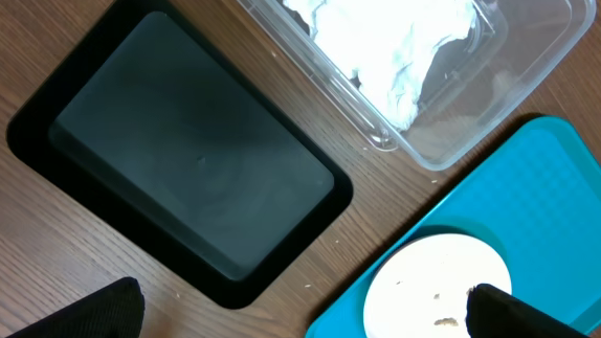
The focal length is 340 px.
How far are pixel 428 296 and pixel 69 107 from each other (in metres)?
0.439

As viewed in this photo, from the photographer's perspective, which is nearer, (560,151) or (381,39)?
(381,39)

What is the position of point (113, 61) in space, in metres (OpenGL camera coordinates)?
(-0.173, 0.100, -0.319)

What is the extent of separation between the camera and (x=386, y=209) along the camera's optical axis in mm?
386

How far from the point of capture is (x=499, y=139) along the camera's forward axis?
386mm

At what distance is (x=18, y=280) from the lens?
1.143 feet

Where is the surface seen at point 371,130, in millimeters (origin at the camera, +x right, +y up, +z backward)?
(76, 41, -365)

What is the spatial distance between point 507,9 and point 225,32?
0.961 feet

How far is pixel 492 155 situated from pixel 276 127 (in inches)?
9.65

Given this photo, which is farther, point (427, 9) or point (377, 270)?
point (377, 270)

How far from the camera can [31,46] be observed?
309 millimetres

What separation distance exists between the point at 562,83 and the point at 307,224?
1.101ft

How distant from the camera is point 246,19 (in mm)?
328

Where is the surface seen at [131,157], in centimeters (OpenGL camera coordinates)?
(-16.7, 1.1, -33.9)

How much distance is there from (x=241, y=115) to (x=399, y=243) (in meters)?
0.227

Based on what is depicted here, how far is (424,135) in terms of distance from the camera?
373 mm

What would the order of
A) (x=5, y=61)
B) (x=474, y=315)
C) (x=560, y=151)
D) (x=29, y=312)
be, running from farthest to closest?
(x=560, y=151)
(x=29, y=312)
(x=5, y=61)
(x=474, y=315)

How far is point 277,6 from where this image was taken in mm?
325

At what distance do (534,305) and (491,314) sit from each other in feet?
1.543

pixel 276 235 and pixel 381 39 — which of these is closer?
pixel 381 39

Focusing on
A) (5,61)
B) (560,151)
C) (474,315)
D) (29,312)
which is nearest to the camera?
(474,315)

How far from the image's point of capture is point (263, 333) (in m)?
0.398

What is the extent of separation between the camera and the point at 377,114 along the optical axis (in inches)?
14.05
